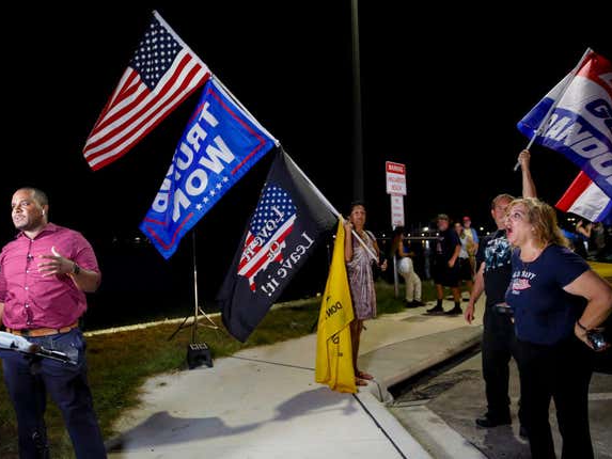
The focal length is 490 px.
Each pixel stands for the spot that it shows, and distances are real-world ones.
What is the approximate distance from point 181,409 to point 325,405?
1.33 meters

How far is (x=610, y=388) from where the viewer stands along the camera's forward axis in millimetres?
5065

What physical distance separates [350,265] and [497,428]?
2.00 metres

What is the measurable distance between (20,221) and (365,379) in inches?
143

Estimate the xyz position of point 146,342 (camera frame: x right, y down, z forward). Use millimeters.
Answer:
(-2301, 1628, 7008)

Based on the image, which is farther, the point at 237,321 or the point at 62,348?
the point at 237,321

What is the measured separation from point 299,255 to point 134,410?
2.09 m

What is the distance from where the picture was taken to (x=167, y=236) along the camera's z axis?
449 cm

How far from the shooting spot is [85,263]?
3196 mm

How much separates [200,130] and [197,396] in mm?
2591

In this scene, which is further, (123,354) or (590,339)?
(123,354)

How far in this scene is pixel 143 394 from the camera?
488 centimetres

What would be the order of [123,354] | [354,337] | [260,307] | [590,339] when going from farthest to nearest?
1. [123,354]
2. [354,337]
3. [260,307]
4. [590,339]

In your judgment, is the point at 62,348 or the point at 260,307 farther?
the point at 260,307

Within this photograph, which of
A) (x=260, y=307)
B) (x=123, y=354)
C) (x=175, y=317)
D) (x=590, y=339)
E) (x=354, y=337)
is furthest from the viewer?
(x=175, y=317)

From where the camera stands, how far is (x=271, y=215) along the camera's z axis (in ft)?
14.8

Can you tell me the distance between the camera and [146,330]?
798cm

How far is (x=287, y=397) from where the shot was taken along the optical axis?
4.77 meters

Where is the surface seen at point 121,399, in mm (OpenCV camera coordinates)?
(-1789, 1649, 4688)

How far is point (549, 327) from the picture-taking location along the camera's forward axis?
2879 mm

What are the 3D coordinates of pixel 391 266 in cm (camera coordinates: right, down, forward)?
(278, 120, 1603)

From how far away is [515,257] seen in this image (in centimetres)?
332

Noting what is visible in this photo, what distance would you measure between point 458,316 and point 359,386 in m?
4.89
